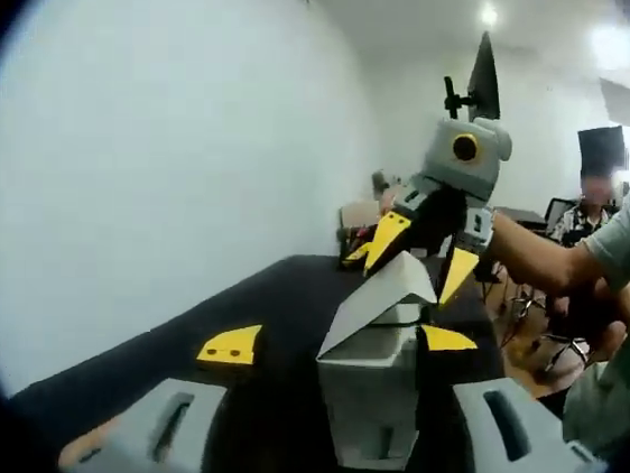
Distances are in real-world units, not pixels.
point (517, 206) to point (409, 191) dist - 2.61 m
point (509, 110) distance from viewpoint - 1.57 m
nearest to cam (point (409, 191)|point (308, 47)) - Point (409, 191)
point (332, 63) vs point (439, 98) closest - Point (332, 63)
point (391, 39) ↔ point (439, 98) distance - 0.80 m
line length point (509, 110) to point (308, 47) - 2.14 m
